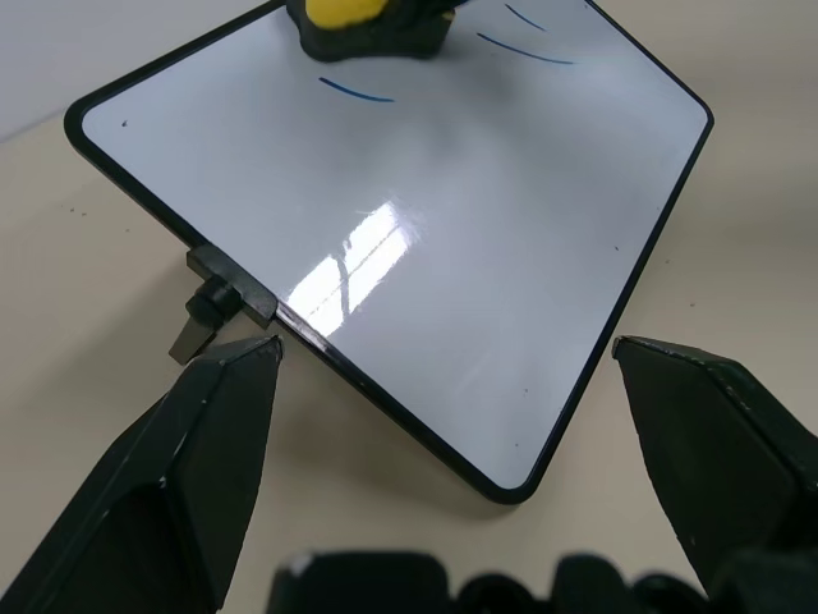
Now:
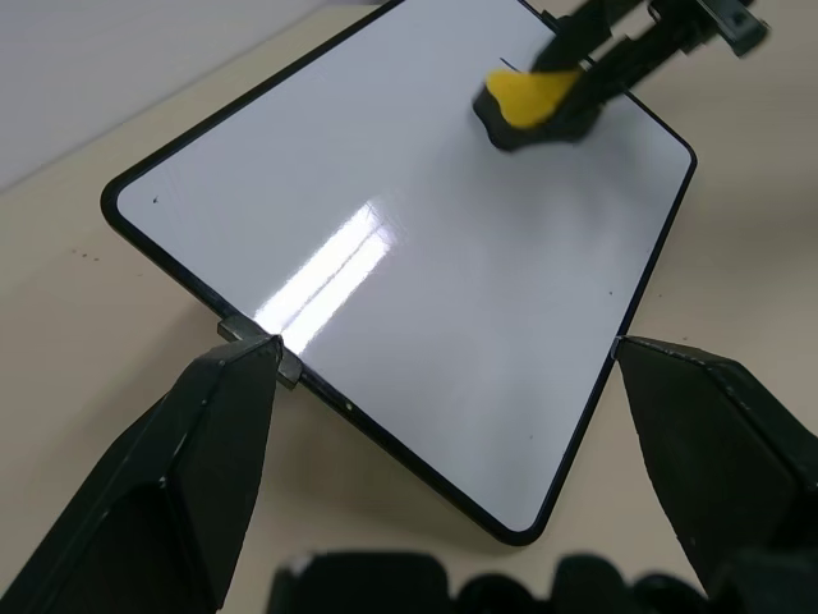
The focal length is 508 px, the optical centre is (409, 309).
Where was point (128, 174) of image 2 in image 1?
[95, 95]
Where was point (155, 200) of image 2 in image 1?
[124, 124]
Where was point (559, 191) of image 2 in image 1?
[564, 142]
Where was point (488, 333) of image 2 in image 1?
[484, 284]
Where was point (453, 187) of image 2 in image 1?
[451, 131]
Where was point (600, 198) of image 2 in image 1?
[608, 153]
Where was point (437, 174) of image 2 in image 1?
[435, 117]
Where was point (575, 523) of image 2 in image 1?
[571, 485]
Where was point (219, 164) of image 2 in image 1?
[197, 92]
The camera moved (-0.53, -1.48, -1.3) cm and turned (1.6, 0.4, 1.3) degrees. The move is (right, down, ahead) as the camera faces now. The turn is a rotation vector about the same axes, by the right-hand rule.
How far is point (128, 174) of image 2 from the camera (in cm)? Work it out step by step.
In image 1: (95, 95)
Lens distortion: small
With the camera's turn undone = (95, 95) rotated by (-1.6, -0.4, -1.3) degrees = (89, 118)
Disparity in y = 118 - 174 = -56 px
Pixels from centre = 118 - 309 = -191 px
Depth = (focal length * move down - pixels from centre * move ahead) / disparity = (508 * (-1.48) - (-191) * (-1.3)) / (-56) = (-751.84 - 248.3) / (-56) = -1000.14 / (-56) = 17.9 cm
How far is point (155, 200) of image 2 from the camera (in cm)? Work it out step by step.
In image 1: (124, 124)
Lens distortion: small
With the camera's turn undone = (124, 124) rotated by (-1.6, -0.4, -1.3) degrees = (118, 146)
Disparity in y = 146 - 200 = -54 px
Pixels from centre = 146 - 309 = -163 px
Depth = (focal length * move down - pixels from centre * move ahead) / disparity = (508 * (-1.48) - (-163) * (-1.3)) / (-54) = (-751.84 - 211.9) / (-54) = -963.74 / (-54) = 17.8 cm
